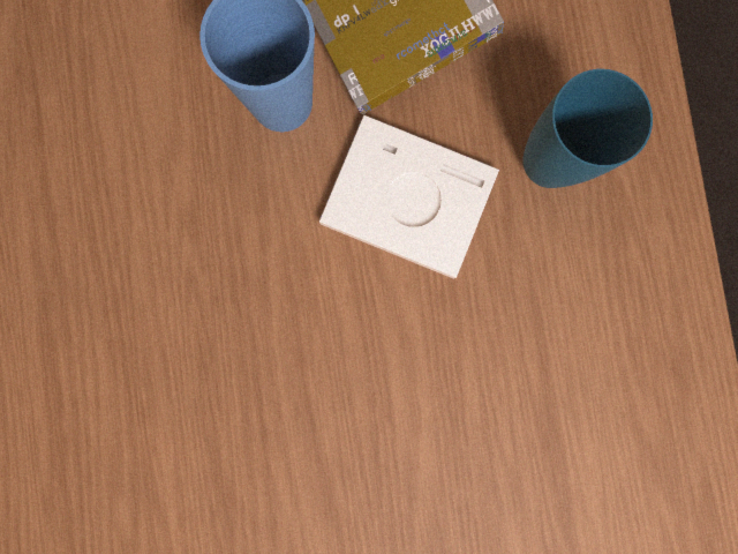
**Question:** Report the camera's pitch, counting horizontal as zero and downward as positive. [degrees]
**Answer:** 86

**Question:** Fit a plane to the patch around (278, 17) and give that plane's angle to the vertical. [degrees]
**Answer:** 6

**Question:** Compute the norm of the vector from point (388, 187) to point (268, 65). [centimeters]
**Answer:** 13.2

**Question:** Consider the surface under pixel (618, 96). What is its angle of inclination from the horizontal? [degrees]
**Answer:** 88

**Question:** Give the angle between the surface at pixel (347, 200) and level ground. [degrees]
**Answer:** 0

